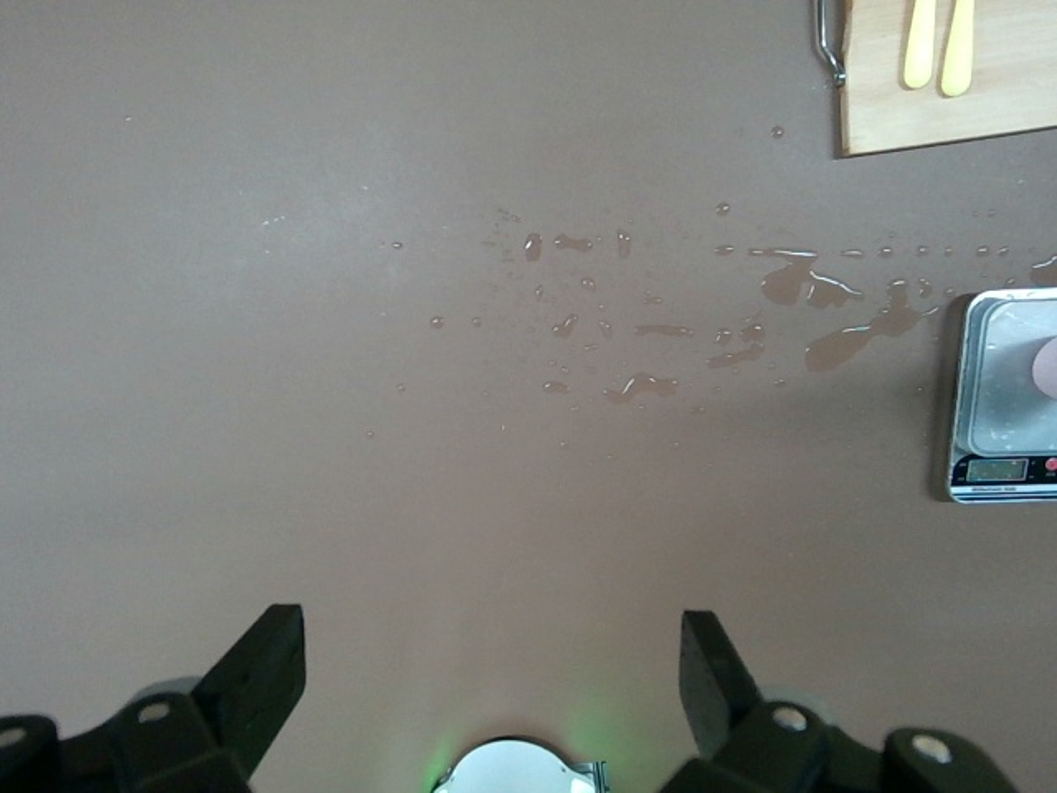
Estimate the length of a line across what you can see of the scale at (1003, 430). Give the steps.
Actual size ≈ 20.2 cm
Edge pixels: (1002, 291), (1002, 501)
Size in pixels = 501 - 291 = 210 px
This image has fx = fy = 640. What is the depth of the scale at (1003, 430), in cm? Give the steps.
Depth = focal length * actual size / size in pixels = 640 * 20.2 / 210 = 61.6 cm
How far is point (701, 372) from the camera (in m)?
0.615
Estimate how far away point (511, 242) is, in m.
0.592
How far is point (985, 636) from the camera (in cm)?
67.0
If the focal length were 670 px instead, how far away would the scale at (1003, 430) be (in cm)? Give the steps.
Depth = focal length * actual size / size in pixels = 670 * 20.2 / 210 = 64.4 cm
